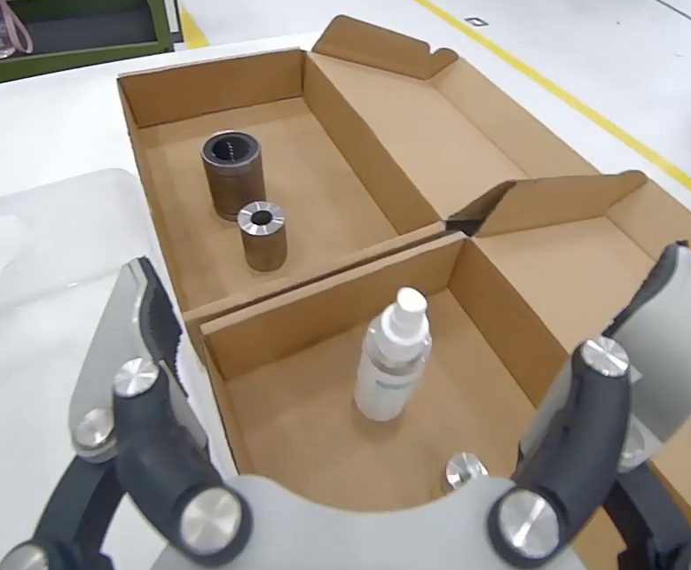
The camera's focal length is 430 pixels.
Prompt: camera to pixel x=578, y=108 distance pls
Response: Its depth is about 1651 mm.

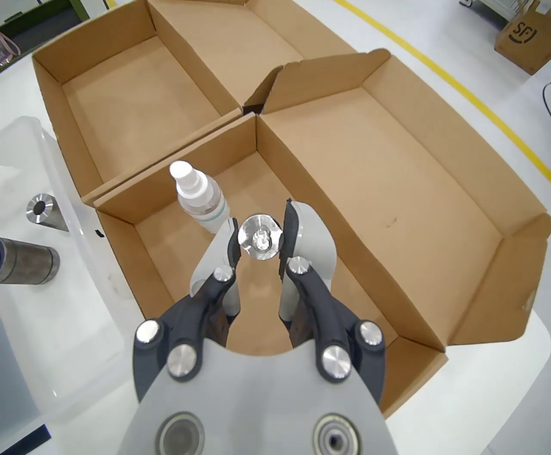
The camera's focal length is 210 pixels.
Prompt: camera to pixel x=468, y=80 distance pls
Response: Its depth is about 1168 mm.

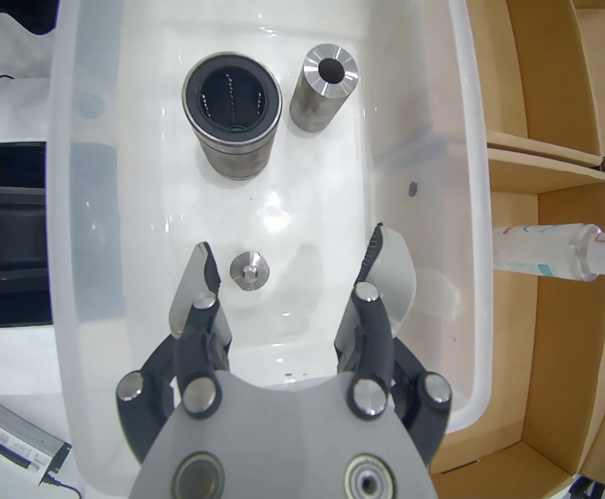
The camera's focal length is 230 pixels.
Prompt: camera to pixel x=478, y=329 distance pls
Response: Its depth is about 111 mm.

